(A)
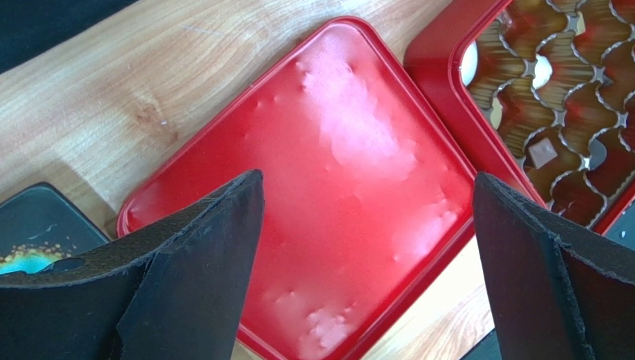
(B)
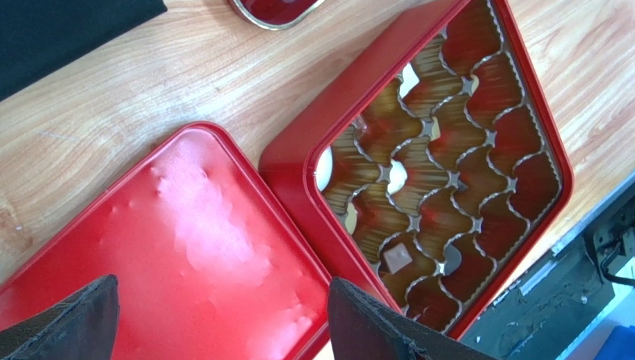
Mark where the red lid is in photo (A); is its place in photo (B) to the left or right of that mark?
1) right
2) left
2
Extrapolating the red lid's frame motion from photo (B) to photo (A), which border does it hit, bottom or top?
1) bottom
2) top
2
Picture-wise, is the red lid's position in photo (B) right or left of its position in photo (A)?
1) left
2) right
1
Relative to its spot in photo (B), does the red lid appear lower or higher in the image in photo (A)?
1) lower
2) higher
2
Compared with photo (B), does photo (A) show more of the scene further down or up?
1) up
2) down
2
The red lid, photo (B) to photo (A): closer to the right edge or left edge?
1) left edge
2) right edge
2
